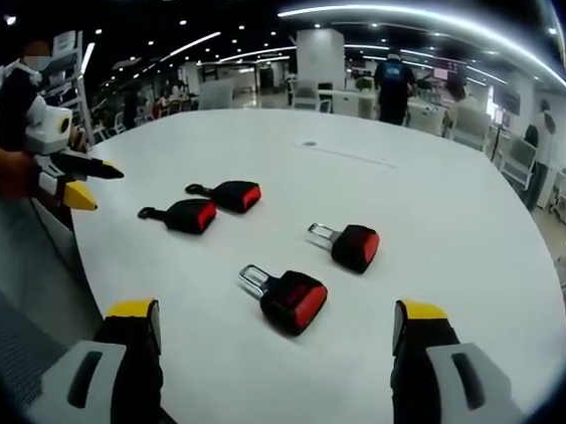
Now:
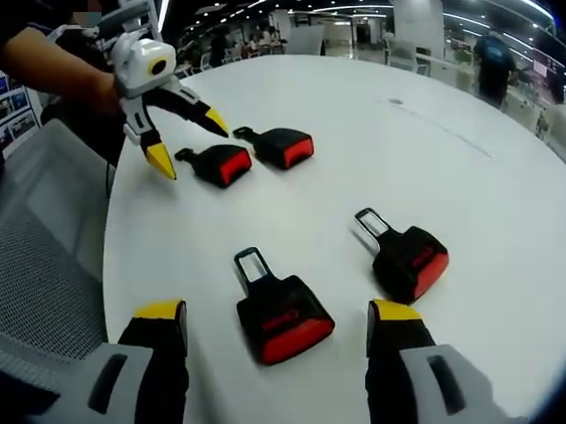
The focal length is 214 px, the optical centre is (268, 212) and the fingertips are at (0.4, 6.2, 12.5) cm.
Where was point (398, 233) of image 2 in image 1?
[340, 232]
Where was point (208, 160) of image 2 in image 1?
[177, 214]
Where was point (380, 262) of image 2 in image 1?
[335, 249]
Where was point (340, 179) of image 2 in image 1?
[286, 211]
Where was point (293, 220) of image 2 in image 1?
[264, 244]
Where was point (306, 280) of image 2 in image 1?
[297, 270]
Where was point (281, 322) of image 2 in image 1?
[298, 295]
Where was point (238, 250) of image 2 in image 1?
[239, 270]
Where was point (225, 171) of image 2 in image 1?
[201, 219]
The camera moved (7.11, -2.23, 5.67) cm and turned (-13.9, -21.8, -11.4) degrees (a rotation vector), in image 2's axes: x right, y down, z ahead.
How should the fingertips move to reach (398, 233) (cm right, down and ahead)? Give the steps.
Same point in image 1: (340, 232)
Lens distortion: too large to triangulate
Depth by eye ~ 14.5 cm
Right of the camera ~ 10.3 cm
Down from the camera ~ 1.6 cm
Offset = (right, down, depth) - fingertips = (10.3, 1.6, 14.5) - (0.4, 6.2, 12.5) = (9.9, -4.6, 2.0) cm
Between the fingers? no
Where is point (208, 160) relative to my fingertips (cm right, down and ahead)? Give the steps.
Same point in image 1: (177, 214)
Lens distortion: small
Corrected for the turn = (177, 214) rotated by (13.9, 21.8, 11.4) degrees = (268, 153)
Disparity in x = 268 - 208 = 60 px
Pixels from centre = 268 - 268 = 0 px
Depth = (focal length * move right - pixels from centre * move ahead) / disparity = (214 * 7.11 - 0 * 5.67) / 60 = (1521.54 - 0) / 60 = 1521.54 / 60 = 25.4 cm
Right of the camera ~ -7.4 cm
Down from the camera ~ -6.5 cm
Offset = (right, down, depth) - fingertips = (-7.4, -6.5, 25.4) - (0.4, 6.2, 12.5) = (-7.8, -12.7, 12.9) cm
Between the fingers? no
